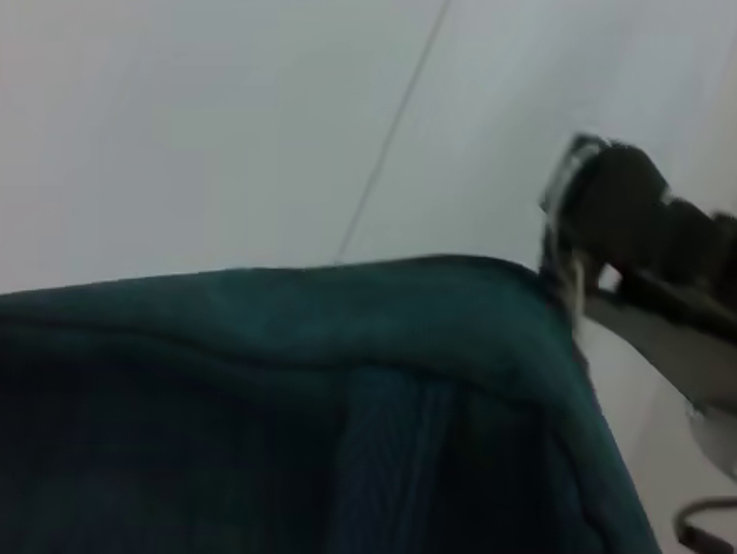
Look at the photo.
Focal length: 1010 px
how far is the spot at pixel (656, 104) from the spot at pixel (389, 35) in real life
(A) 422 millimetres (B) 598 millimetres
(B)
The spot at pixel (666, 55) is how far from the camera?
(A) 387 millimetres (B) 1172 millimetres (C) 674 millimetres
(B)
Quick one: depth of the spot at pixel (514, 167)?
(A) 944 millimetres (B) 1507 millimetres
(A)
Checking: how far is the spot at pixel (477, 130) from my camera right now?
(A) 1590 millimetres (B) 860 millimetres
(B)
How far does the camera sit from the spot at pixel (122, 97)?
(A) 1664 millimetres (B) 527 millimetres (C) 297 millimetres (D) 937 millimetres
(B)
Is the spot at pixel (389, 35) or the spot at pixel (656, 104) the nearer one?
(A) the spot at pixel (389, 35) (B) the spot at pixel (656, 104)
(A)
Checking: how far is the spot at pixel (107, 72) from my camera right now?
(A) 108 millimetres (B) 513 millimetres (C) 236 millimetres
(B)
